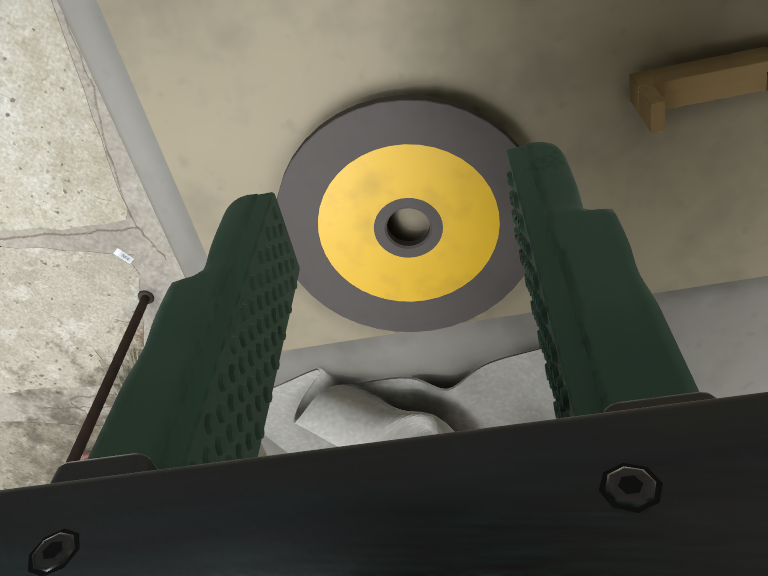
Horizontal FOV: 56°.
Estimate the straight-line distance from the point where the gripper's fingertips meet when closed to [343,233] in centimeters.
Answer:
12.5

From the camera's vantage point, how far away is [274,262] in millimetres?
142

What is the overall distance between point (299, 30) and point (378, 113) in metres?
0.038

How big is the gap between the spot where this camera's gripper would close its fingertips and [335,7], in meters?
0.118

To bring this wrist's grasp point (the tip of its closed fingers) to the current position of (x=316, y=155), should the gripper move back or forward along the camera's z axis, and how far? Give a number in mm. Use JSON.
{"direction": "forward", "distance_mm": 105}

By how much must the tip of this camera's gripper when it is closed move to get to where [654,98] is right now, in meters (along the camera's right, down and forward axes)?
(0.082, -0.044, 0.077)

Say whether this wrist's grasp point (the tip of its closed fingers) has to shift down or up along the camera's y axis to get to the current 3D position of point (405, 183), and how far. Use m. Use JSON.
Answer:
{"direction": "up", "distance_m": 0.022}

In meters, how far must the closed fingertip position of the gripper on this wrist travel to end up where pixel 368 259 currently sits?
0.130

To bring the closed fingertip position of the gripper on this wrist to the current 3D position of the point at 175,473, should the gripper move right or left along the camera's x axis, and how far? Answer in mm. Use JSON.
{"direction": "left", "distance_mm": 23}

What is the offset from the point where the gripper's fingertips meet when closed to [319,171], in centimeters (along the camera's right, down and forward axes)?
(-2.6, -2.6, 10.9)

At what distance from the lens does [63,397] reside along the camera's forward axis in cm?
155.5

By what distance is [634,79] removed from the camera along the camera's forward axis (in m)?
0.244

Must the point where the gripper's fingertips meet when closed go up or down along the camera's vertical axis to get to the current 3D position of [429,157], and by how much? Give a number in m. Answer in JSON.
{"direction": "up", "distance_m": 0.030}

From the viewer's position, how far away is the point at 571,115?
0.847 ft

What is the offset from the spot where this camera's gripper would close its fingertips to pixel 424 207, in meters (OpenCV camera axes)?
(0.012, -0.014, 0.116)

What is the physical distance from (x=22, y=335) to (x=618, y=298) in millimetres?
1558

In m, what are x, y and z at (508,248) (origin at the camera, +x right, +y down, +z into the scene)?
(0.047, -0.015, 0.277)

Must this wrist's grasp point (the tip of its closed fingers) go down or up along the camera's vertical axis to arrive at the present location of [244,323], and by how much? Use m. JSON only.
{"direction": "down", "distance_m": 0.022}

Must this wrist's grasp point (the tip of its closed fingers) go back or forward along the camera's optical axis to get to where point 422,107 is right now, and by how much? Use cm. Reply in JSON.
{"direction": "forward", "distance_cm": 9.4}

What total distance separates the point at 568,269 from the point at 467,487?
0.051 metres
